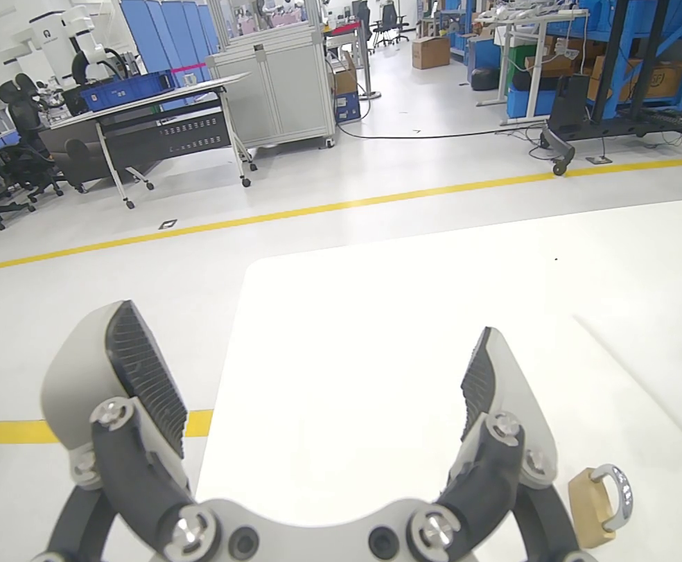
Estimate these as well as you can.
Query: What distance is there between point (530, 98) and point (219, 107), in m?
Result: around 2.38 meters
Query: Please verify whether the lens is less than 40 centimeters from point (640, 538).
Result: yes
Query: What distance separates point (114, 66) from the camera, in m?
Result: around 3.07 meters
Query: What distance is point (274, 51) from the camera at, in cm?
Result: around 268 centimeters
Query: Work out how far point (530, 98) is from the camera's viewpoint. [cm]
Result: around 268 centimeters
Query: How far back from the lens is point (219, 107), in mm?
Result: around 2565 millimeters
